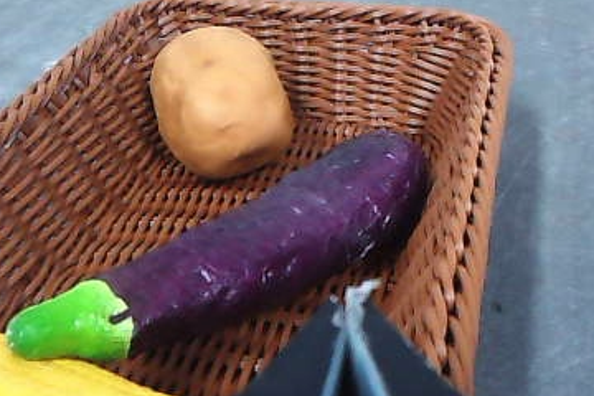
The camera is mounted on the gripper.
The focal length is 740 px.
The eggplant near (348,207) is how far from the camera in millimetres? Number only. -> 267
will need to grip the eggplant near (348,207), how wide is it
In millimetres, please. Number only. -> 34
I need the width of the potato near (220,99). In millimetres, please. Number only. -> 54
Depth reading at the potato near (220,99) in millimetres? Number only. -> 299
